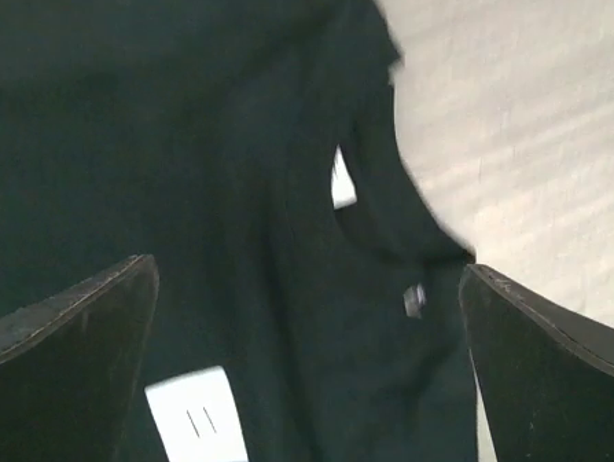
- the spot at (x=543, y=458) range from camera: 98 mm.
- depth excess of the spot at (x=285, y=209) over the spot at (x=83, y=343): 197 mm.
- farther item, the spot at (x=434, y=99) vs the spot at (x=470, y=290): The spot at (x=434, y=99).
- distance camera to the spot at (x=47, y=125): 298 mm.
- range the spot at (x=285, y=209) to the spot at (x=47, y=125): 140 mm.
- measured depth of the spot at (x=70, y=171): 300 mm.
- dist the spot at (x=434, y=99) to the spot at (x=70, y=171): 209 mm.
